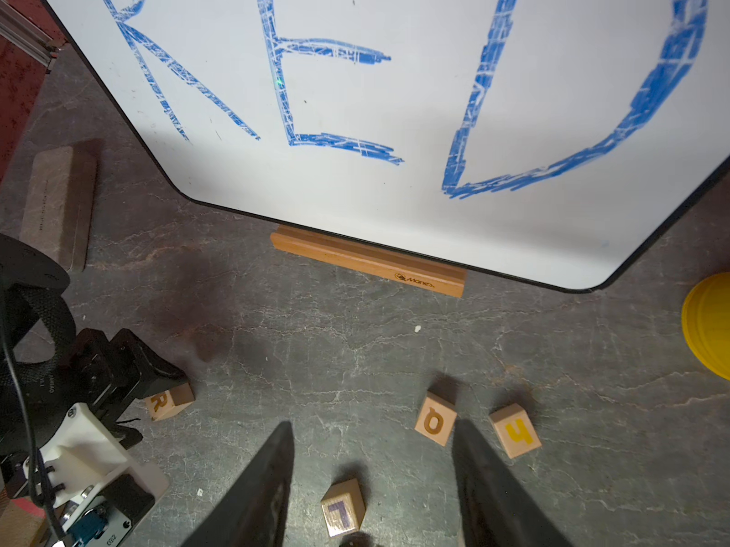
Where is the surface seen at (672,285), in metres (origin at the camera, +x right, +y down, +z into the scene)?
(0.288, 0.010, 0.282)

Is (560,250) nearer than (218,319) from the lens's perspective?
Yes

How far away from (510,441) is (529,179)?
0.670 feet

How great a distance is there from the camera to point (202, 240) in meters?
0.39

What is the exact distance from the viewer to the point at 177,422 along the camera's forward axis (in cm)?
35.7

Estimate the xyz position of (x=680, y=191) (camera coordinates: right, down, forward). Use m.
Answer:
(0.173, -0.042, 0.164)

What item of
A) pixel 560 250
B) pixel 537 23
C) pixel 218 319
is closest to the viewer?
pixel 537 23

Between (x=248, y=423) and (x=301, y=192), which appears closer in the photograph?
(x=301, y=192)

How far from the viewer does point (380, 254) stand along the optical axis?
0.28 m

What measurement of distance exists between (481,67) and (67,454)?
13.82 inches

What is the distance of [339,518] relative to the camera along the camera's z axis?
0.917 ft

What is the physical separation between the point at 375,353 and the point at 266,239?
0.597ft

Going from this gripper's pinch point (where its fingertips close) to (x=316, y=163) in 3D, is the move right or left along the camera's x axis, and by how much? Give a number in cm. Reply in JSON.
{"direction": "left", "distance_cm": 4.0}

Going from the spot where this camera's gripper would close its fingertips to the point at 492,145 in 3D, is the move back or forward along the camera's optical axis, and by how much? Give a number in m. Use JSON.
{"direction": "forward", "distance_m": 0.085}

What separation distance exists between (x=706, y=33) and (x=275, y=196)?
0.911 ft

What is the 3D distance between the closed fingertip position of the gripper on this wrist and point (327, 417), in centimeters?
25.0

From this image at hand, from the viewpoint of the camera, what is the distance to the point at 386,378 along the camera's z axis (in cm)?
32.1

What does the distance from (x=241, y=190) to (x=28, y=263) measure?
0.15 metres

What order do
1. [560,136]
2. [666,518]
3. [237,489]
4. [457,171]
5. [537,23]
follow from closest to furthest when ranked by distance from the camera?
[237,489]
[537,23]
[560,136]
[457,171]
[666,518]

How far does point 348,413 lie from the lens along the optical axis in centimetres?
32.2

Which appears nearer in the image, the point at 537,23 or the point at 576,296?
the point at 537,23

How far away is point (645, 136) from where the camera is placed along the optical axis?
0.15 m

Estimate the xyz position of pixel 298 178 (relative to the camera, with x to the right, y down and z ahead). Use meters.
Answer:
(-0.056, -0.075, 0.258)

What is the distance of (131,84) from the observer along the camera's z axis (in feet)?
0.79

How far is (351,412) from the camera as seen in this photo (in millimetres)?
322

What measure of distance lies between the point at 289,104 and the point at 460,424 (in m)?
0.20

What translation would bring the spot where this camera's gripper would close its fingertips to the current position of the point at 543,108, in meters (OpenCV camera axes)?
(0.090, -0.129, 0.060)
